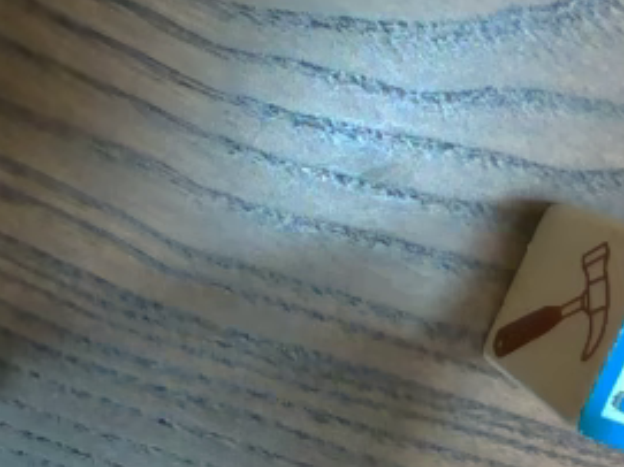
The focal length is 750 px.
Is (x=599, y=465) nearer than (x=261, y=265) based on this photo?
No

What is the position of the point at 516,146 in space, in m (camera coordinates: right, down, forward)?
(0.035, -0.015, 0.133)

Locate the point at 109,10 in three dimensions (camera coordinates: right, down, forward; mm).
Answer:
(-32, -35, 114)

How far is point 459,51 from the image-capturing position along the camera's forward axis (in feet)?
0.418

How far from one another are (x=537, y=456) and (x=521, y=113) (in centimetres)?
6.5

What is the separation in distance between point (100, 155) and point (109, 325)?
2.9 cm

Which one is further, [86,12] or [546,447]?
[546,447]

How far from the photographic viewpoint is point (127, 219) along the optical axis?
0.121 meters

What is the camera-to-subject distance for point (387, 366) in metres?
0.136

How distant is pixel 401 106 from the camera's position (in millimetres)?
127

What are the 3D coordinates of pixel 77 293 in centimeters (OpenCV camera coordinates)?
(-3.9, 1.0, 12.1)

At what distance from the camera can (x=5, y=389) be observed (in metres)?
0.121

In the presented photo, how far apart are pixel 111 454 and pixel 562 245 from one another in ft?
0.277

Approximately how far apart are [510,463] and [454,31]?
3.18 inches

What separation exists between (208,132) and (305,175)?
0.058ft

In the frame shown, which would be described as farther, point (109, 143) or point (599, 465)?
point (599, 465)

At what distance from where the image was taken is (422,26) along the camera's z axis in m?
0.125

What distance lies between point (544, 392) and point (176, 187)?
6.6cm

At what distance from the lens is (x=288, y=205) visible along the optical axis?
126 millimetres

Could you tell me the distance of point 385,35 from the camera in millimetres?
124

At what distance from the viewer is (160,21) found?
0.380 ft
